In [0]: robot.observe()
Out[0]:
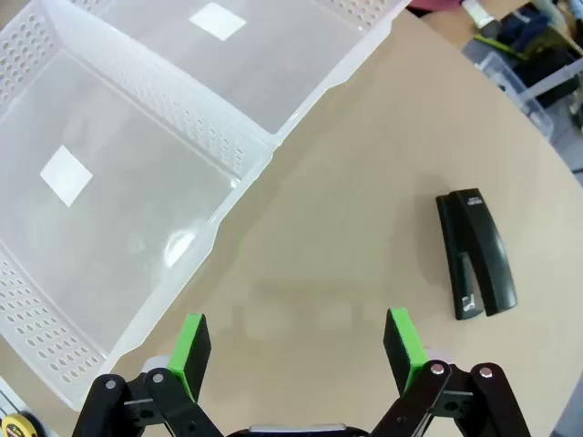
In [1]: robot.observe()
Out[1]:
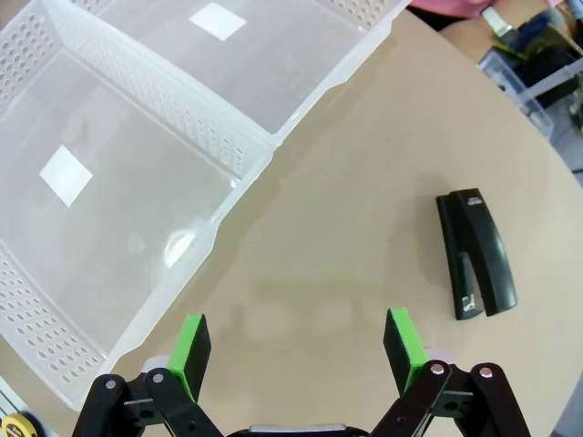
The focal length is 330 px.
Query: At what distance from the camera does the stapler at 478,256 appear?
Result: 24.5 centimetres.
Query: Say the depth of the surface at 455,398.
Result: 8.6 centimetres.
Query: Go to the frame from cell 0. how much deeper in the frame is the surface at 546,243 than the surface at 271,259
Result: 5.0 centimetres.
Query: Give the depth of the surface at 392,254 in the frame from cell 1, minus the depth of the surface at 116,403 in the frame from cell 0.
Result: 20.0 centimetres.
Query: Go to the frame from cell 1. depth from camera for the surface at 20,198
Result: 23.1 centimetres.
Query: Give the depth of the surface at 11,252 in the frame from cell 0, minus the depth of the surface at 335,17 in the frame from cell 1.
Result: -8.0 centimetres.
